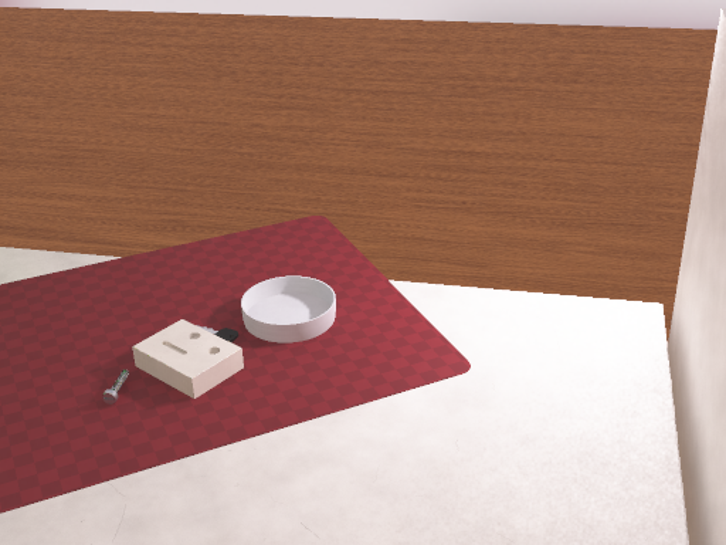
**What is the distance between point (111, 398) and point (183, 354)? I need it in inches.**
3.4 inches

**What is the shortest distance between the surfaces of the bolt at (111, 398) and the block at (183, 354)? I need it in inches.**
0.7 inches

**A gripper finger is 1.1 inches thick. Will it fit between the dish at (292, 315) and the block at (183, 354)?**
Yes

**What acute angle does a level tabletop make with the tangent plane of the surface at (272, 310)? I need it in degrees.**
0°

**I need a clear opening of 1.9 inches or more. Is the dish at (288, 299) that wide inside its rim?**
Yes

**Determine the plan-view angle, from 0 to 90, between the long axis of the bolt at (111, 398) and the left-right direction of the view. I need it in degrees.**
81°

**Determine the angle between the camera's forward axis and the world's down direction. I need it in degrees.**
61°

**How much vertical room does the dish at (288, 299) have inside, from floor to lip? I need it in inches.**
0.9 inches

